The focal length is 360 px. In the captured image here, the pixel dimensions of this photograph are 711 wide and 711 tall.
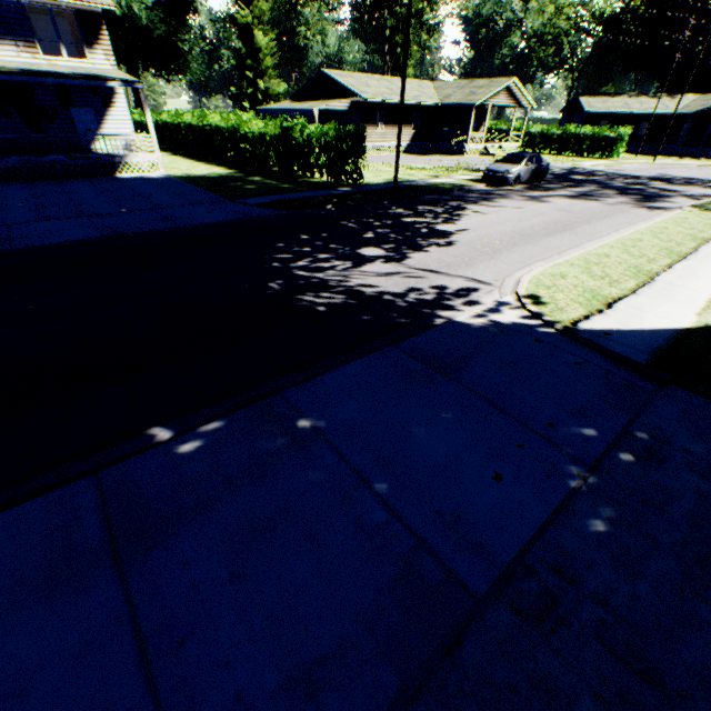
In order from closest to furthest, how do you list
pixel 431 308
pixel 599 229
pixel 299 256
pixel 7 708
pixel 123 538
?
pixel 7 708, pixel 123 538, pixel 431 308, pixel 299 256, pixel 599 229

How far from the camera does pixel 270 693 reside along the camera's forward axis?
234 cm

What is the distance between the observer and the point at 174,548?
3.05 metres

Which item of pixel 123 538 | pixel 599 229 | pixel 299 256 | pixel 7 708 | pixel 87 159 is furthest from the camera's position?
pixel 87 159

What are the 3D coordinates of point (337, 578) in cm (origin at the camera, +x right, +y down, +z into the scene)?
(-15, 183, 293)

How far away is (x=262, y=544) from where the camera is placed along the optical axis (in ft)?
10.2

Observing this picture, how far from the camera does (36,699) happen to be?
2264 millimetres

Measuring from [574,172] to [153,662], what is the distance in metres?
34.7

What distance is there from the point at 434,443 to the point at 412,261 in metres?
6.42

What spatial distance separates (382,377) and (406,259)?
17.7 feet

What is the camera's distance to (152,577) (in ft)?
9.39

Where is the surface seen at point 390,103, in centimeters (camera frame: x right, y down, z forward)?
(333, -2396, 3384)

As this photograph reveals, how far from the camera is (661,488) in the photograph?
3.78 meters

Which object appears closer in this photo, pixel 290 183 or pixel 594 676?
pixel 594 676

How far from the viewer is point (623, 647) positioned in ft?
8.59

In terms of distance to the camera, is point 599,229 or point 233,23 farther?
point 233,23

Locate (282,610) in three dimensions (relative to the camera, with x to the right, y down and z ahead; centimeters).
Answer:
(-56, 195, 272)

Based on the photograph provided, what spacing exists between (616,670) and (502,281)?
7.35 metres

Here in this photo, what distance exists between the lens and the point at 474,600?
285 centimetres

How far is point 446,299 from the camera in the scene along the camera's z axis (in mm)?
7539

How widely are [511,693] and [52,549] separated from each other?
12.3ft

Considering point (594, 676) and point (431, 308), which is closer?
point (594, 676)

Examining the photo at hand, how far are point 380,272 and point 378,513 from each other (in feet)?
21.0
